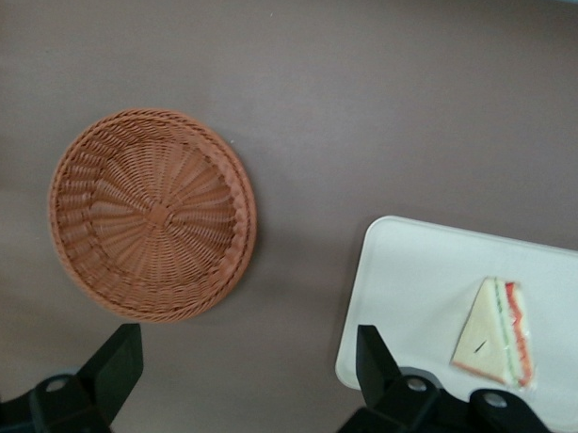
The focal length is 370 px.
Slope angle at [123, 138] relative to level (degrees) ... 58
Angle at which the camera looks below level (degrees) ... 82
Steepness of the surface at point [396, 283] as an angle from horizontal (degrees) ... 0
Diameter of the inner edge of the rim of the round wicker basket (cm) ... 27.4
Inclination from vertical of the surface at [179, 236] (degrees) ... 90
